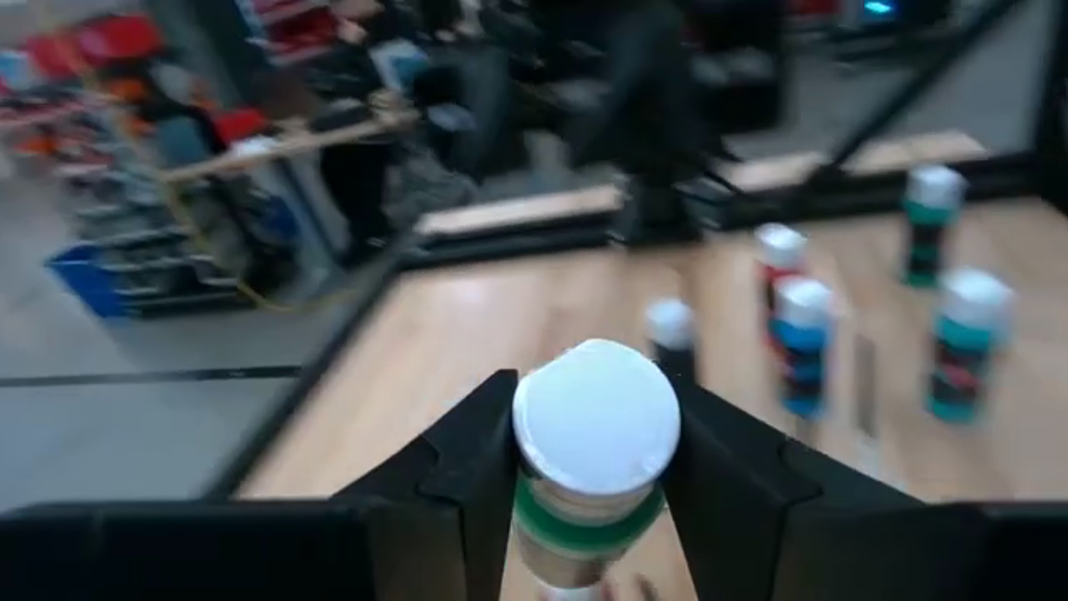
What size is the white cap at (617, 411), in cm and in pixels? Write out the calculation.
Physical size ~ 2.6 cm
Edges: (529, 464), (668, 382)
Apparent size = sqrt((668 - 529)**2 + (464 - 382)**2) = 161 px
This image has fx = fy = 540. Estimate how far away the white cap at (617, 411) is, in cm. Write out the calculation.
Depth = focal length * physical size / apparent size = 540 * 2.6 / 161 = 8.7 cm
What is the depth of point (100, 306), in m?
3.16
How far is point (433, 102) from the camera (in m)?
0.29
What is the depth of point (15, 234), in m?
4.92
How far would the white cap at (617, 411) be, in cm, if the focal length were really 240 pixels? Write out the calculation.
Depth = focal length * physical size / apparent size = 240 * 2.6 / 161 = 3.9 cm
